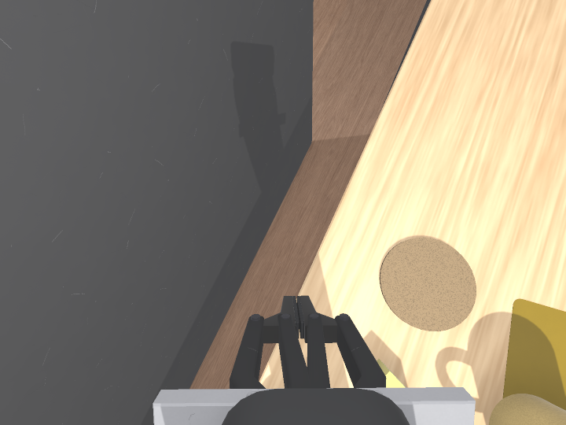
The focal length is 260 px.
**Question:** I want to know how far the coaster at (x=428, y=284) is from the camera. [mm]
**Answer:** 278

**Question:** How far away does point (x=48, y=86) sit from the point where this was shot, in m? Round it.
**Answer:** 0.23

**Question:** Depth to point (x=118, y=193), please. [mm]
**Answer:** 354

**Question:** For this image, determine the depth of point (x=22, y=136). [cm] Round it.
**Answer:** 23

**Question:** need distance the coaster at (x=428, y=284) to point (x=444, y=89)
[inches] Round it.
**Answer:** 10

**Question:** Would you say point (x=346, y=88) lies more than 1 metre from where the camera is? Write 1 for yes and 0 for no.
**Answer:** 1

